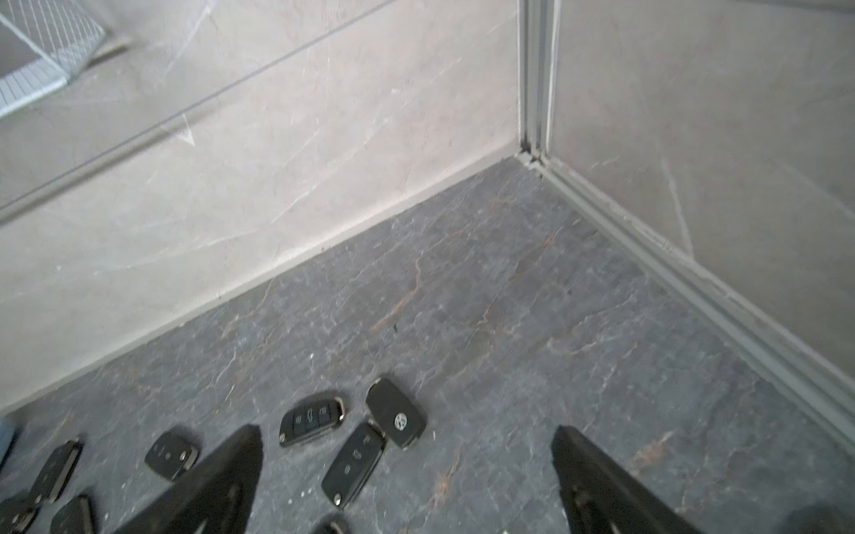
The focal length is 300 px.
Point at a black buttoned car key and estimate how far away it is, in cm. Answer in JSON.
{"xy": [319, 416], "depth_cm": 30.3}
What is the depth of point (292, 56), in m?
0.344
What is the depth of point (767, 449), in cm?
21.2
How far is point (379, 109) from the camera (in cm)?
41.2
